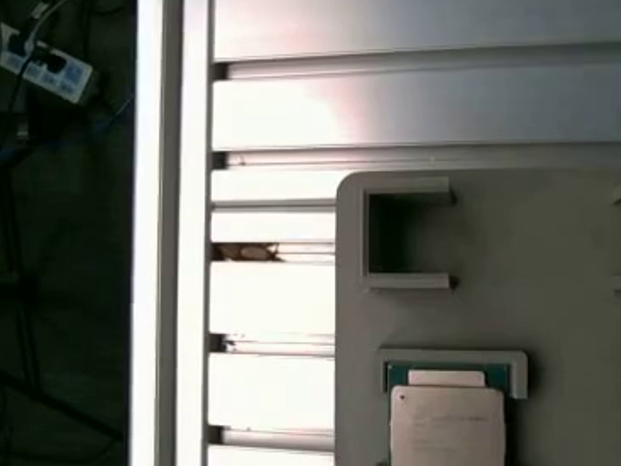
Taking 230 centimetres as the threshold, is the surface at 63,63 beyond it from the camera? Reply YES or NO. NO
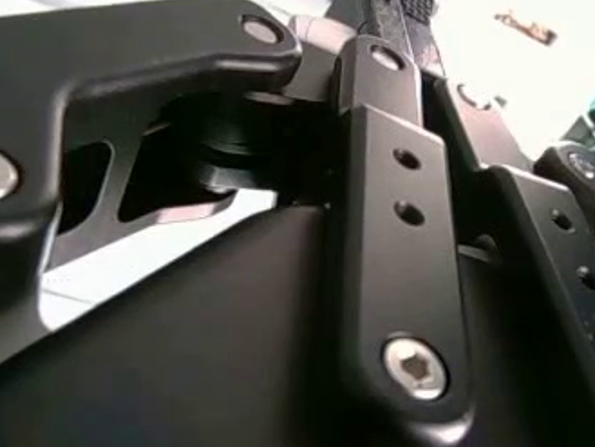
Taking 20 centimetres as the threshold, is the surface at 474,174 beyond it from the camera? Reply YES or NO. NO
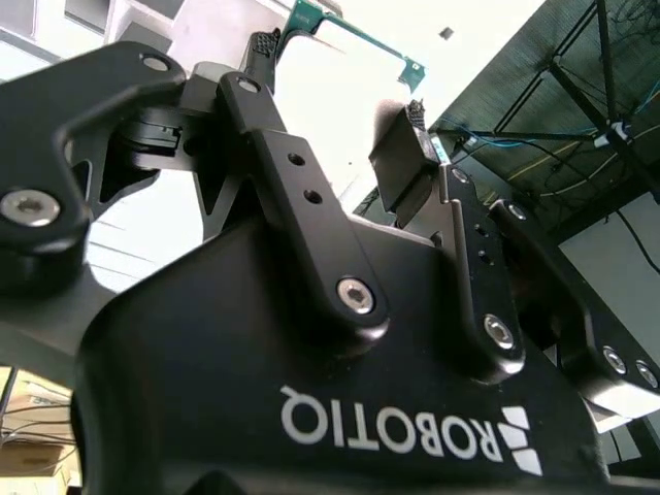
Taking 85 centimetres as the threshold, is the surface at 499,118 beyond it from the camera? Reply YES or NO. YES
